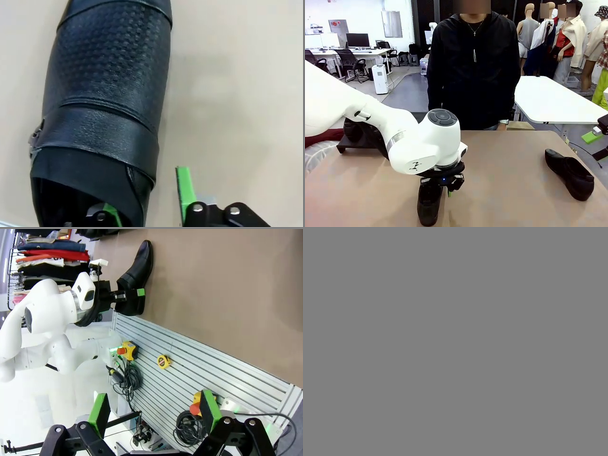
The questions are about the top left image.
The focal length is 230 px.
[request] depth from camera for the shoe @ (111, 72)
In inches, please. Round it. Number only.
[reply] 5
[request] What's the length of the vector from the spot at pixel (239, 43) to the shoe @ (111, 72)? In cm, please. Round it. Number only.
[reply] 11
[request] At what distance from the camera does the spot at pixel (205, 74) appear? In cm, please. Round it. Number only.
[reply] 18
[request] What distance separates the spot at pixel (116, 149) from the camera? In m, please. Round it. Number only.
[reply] 0.11
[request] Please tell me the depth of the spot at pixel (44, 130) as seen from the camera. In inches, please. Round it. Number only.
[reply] 5
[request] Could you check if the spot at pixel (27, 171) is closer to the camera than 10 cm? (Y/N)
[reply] N
